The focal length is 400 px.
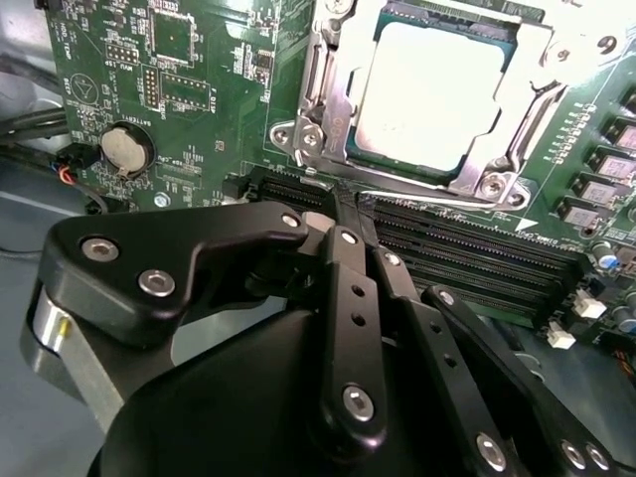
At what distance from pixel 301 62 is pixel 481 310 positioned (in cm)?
13.5

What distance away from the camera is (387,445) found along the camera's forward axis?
0.065 m

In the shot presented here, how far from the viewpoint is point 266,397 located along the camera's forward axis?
0.065 metres

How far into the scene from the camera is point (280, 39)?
5.32 inches

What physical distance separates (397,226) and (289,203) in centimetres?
4.6

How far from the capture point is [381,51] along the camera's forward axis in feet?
0.407

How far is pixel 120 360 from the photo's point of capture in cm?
6.6

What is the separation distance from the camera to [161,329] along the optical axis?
0.224 feet

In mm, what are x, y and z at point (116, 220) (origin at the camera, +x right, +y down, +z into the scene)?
(-40, -3, 80)

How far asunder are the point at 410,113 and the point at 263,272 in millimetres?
74

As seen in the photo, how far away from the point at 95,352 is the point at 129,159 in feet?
0.409

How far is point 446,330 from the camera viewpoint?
0.309 ft

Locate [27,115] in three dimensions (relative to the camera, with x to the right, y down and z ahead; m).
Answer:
(-0.137, -0.057, 0.185)

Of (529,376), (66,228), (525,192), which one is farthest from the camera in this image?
(525,192)

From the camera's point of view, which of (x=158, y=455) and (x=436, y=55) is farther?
(x=436, y=55)

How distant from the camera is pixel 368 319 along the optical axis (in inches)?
3.28

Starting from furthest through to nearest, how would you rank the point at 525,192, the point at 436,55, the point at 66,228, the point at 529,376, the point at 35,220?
1. the point at 35,220
2. the point at 525,192
3. the point at 436,55
4. the point at 529,376
5. the point at 66,228

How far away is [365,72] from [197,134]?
7.4cm

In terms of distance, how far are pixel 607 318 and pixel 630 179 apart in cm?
7.1

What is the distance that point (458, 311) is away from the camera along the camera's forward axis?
11.2cm

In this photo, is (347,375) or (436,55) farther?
(436,55)

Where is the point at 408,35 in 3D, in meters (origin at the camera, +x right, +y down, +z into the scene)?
(0.028, -0.062, 0.120)
